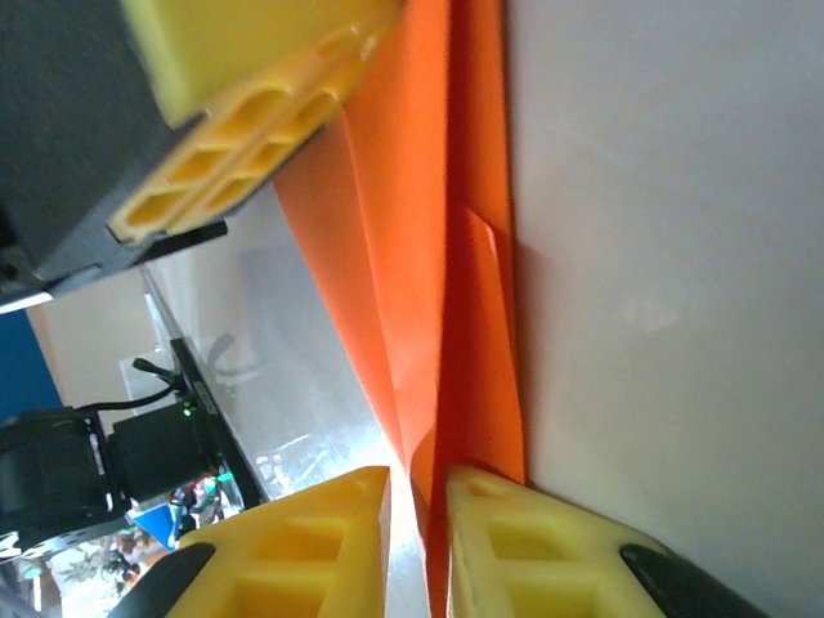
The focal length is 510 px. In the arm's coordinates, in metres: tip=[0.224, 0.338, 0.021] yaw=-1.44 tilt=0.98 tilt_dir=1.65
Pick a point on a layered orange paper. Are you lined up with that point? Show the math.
Layered orange paper: pixel (395, 198)
Spot straight below the gripper: (416, 489)
Gap right in the picture ≈ -0.012 m
Gap up in the picture ≈ 0.051 m
Picture right, in the arm's axes = (cos(yaw), sin(yaw)) = (cos(-1.44), sin(-1.44)) = (0.130, -0.991)
Picture up, in the arm's axes = (-sin(yaw), cos(yaw)) = (0.991, 0.130)
Move = gap right × picture right + gap up × picture up = -0.012 × (0.130, -0.991) + 0.051 × (0.991, 0.130) = (0.049, 0.019) m
Goal = tip + move = (0.224, 0.338) + (0.049, 0.019) = (0.273, 0.357) m
Length of the move = √(0.049² + 0.019²) = 0.053 m
Lined up (within 0.02 m)? 0.053 ≥ 0.02, so no
